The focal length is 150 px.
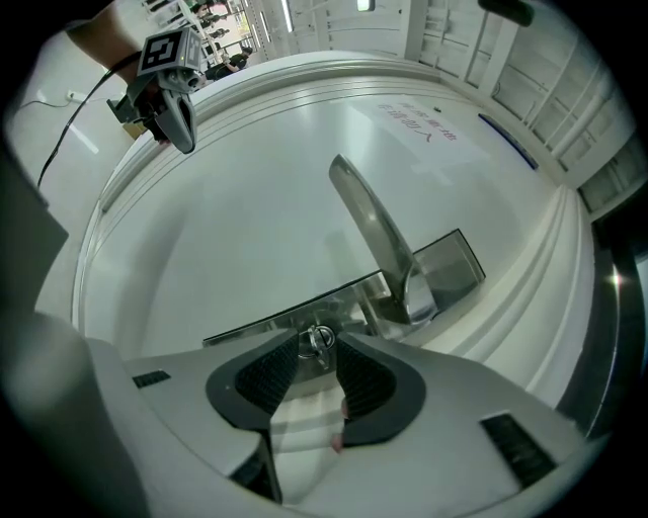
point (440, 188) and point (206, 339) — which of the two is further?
point (440, 188)

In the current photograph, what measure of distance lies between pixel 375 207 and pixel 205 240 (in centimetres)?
22.0

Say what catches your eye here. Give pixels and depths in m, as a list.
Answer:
- key (318, 336): 0.134 m
- polished rectangular plate (253, 325): 0.142 m

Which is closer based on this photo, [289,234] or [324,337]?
[324,337]

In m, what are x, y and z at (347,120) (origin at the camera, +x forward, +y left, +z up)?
(0.248, -0.050, 0.280)

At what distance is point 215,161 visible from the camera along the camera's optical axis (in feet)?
0.804

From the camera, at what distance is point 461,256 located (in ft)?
0.469

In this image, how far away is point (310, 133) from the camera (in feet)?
0.790

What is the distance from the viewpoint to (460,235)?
0.502 ft

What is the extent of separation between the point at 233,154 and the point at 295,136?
12.8 centimetres

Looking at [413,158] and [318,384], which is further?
[413,158]

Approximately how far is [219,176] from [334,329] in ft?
1.000

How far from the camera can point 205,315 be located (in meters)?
0.150

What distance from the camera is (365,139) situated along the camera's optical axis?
22.3 cm

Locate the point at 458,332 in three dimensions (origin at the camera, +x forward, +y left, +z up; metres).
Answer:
(0.107, -0.127, -0.070)

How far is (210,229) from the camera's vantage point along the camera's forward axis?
188mm

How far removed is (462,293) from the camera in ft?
0.423

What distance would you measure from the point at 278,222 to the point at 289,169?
9.5 cm
